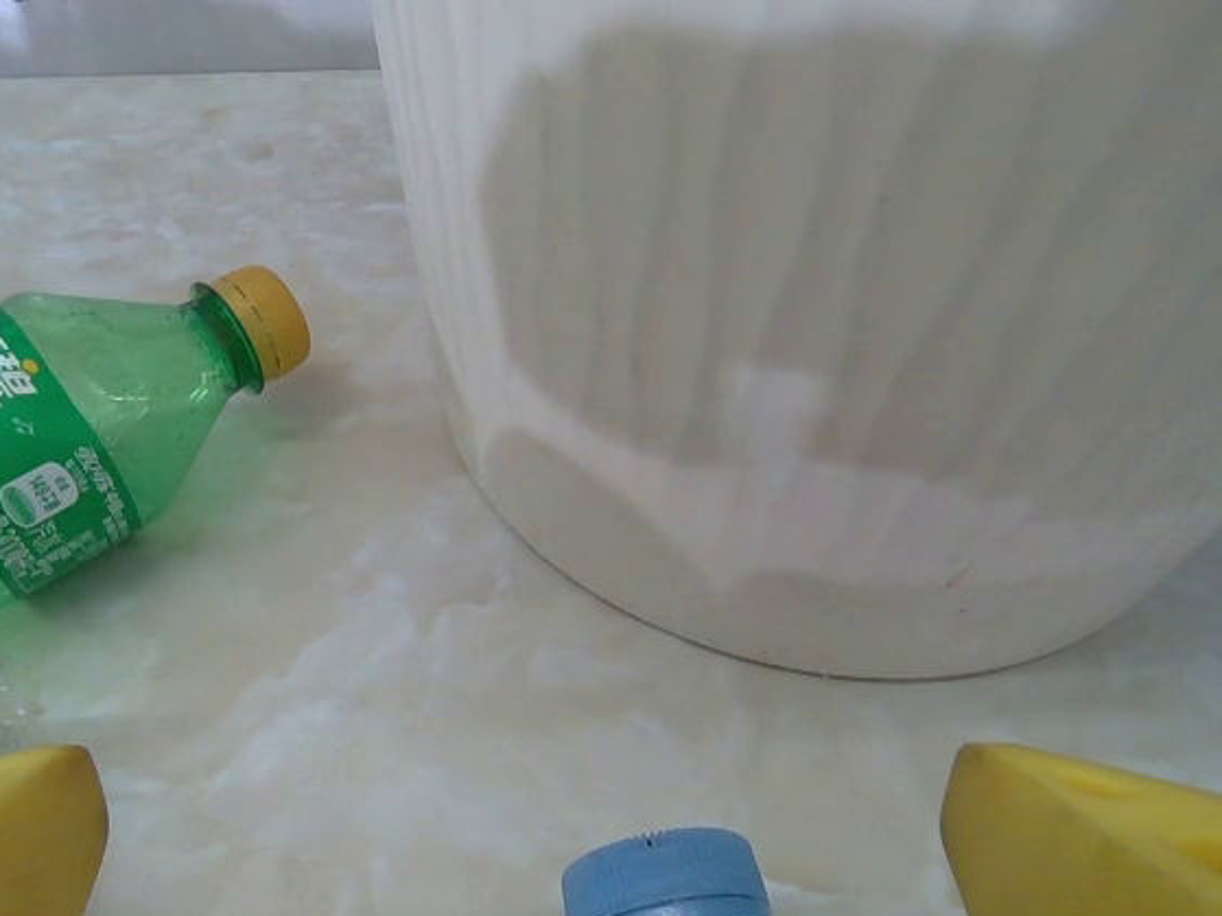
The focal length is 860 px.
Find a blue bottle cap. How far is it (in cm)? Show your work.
Location: (665, 903)
Endpoints: (565, 902), (764, 886)
Size in pixels = √((764 − 565)² + (902 − 886)²) = 200 px
Physical size ≈ 3.0 cm
Distance = focal length × physical size ÷ size in pixels = 860 × 3.0 ÷ 200 = 12.9 cm
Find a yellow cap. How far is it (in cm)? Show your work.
Location: (269, 322)
Endpoints: (240, 270), (296, 367)
Size in pixels = √((296 − 240)² + (367 − 270)²) = 112 px
Physical size ≈ 2.8 cm
Distance = focal length × physical size ÷ size in pixels = 860 × 2.8 ÷ 112 = 21.5 cm
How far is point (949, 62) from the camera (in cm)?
9.2
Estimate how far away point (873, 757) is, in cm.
18.2
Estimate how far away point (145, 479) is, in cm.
19.9
